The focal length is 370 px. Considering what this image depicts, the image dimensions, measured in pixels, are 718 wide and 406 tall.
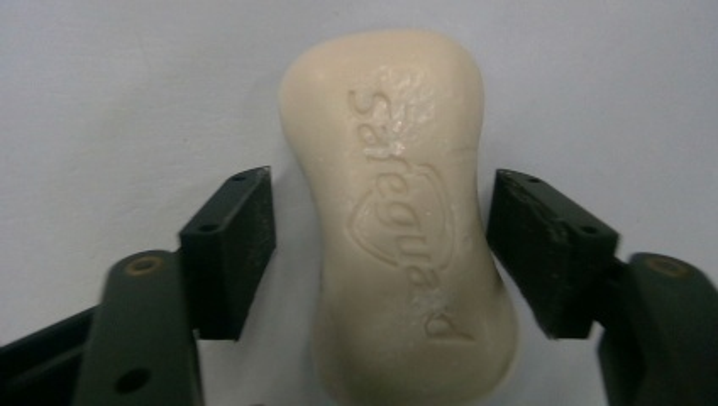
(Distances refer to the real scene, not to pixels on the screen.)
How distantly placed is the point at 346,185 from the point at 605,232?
5.2cm

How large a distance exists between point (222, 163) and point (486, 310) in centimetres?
8.3

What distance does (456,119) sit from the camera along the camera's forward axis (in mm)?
86

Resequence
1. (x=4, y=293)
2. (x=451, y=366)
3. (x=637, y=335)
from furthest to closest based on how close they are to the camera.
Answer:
(x=4, y=293) → (x=451, y=366) → (x=637, y=335)

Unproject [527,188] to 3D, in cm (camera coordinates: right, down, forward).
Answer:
(3.8, -0.3, 8.4)

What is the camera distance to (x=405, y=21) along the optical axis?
0.111 meters

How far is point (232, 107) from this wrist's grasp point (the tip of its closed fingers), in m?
0.049

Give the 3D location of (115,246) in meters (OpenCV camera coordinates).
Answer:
(-0.072, 0.013, 0.107)

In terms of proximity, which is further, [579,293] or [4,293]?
[4,293]

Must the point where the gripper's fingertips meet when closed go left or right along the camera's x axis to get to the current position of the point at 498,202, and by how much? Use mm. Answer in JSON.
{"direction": "right", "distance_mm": 30}

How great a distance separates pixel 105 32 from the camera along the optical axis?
10.8 centimetres

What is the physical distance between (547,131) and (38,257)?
0.515 ft

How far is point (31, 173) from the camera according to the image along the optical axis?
0.107 m

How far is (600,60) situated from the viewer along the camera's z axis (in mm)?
114

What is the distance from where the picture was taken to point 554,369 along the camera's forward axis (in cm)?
11.0

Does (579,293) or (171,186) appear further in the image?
(171,186)

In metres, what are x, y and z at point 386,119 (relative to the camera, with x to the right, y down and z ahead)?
(0.006, -0.019, 0.083)

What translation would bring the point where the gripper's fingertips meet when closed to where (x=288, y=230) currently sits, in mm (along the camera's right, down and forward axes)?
(-26, 13, 1)

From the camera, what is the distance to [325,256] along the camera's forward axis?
0.292 ft

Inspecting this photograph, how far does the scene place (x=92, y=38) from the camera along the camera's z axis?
0.108m

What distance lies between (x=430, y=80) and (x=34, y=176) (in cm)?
11.6

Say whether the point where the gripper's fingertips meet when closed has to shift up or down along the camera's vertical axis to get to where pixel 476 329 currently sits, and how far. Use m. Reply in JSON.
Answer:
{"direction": "down", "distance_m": 0.033}

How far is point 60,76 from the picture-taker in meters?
0.108

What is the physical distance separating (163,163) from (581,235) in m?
0.109

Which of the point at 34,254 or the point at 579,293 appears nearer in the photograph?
the point at 579,293

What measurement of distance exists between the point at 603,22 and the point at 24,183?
7.18 inches

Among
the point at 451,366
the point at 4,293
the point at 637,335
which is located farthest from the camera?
the point at 4,293
